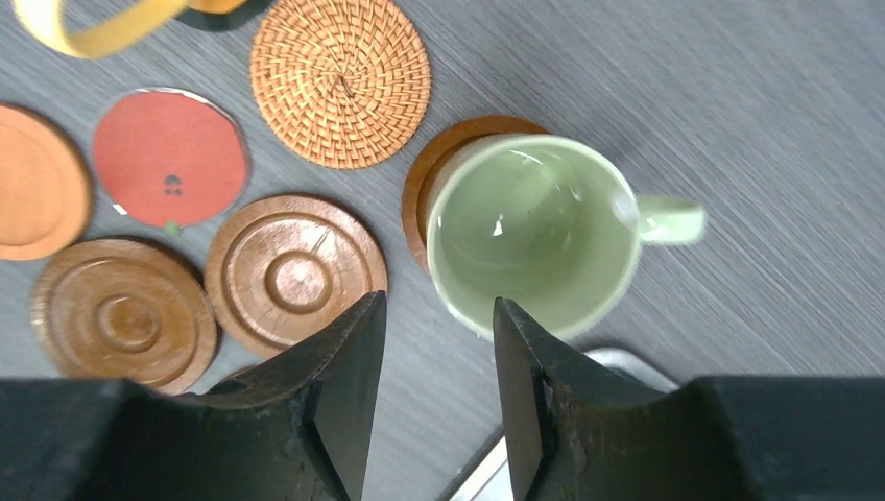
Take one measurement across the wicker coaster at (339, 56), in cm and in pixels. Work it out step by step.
Physical size ≈ 9.9 cm
Opposite edges: (252, 84), (430, 84)
Size in the image = 430 - 252 = 178 px
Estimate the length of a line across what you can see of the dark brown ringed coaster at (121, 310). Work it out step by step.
Physical size ≈ 11.0 cm
Opposite edges: (32, 296), (216, 328)
Size in the image = sqrt((216 - 32)^2 + (328 - 296)^2) = 187 px
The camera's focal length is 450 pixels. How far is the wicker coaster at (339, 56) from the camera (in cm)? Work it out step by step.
Depth = focal length * physical size / size in the image = 450 * 9.9 / 178 = 25.0 cm
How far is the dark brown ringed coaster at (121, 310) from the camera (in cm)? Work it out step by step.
Depth = focal length * physical size / size in the image = 450 * 11.0 / 187 = 26.5 cm
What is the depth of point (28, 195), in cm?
25.8
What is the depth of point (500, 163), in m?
0.258
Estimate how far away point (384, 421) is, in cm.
31.4
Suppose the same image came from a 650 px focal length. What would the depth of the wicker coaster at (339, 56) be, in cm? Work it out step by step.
Depth = focal length * physical size / size in the image = 650 * 9.9 / 178 = 36.2 cm
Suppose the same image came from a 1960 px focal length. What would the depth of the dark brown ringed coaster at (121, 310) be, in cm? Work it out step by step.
Depth = focal length * physical size / size in the image = 1960 * 11.0 / 187 = 115.3 cm
